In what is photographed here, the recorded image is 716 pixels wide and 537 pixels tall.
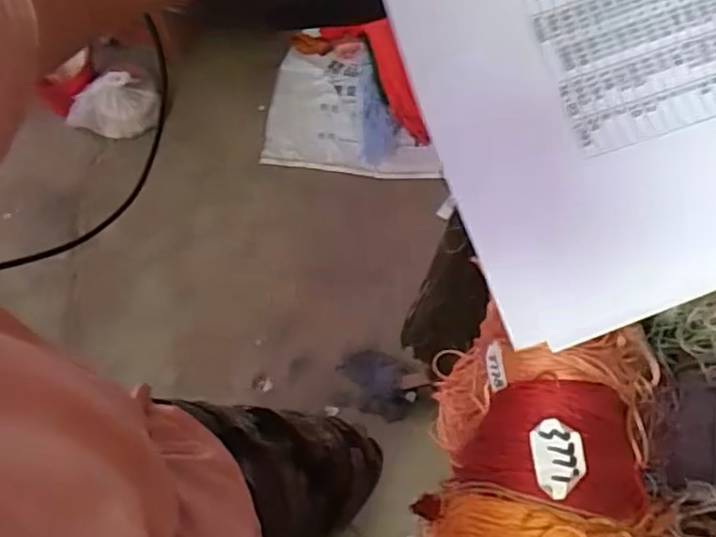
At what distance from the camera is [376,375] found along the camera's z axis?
4.319 feet

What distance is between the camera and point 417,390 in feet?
4.082

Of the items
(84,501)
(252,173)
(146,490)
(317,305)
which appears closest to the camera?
(84,501)

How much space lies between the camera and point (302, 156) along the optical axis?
154.4cm

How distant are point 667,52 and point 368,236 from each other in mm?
1121

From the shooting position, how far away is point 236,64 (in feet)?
5.729

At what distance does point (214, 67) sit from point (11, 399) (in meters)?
1.640

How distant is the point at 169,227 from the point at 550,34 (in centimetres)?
126.0

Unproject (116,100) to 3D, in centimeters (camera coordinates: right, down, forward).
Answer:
(-54.6, -38.0, 145.5)

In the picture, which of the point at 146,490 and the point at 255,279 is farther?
the point at 255,279

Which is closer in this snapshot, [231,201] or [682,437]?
[682,437]

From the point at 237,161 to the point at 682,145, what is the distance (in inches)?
52.47

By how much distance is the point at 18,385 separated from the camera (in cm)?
26.2

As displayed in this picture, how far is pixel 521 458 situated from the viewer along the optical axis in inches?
10.86

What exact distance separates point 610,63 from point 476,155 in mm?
81

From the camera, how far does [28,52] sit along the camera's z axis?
289 mm

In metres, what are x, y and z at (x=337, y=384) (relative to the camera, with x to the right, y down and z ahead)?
(-0.042, 0.241, 1.335)

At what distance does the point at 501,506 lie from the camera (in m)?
0.278

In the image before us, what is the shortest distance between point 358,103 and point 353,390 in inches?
27.97

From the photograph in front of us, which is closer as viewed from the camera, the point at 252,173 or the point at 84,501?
the point at 84,501

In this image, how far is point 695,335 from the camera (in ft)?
1.354

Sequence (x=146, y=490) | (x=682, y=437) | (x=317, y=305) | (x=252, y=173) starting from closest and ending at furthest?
(x=146, y=490), (x=682, y=437), (x=317, y=305), (x=252, y=173)

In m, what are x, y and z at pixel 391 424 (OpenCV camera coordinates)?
(0.067, 0.315, 1.296)
